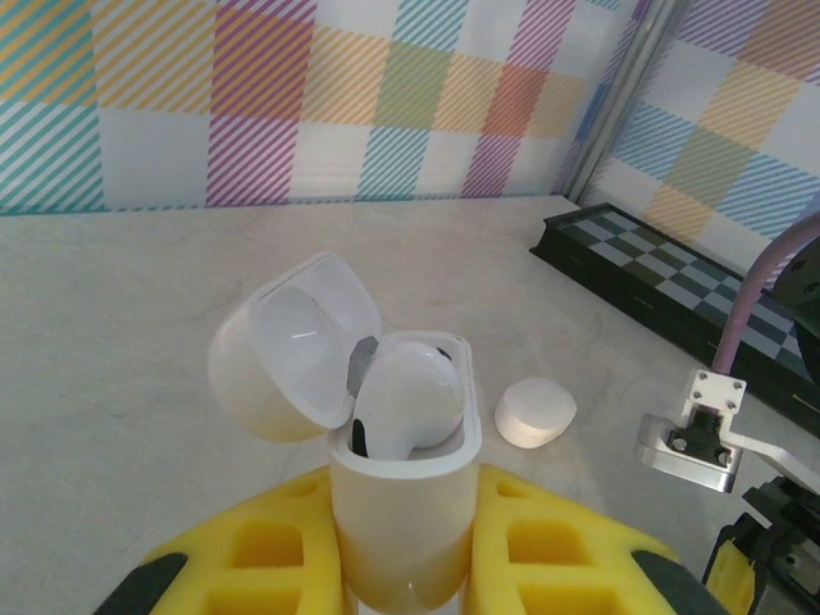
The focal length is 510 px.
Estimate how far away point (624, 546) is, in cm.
6.2
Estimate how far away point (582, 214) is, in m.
0.621
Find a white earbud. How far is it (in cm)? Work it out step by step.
Position in the image: (408, 409)
Edges: (356, 401), (463, 401)
Size in pixels = 463 - 356 = 107 px
Real size ~ 1.4 cm
Distance = focal length * real size / size in pixels = 510 * 1.4 / 107 = 6.7 cm
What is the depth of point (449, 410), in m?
0.067
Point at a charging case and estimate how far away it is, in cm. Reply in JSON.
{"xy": [286, 358], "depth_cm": 6.4}
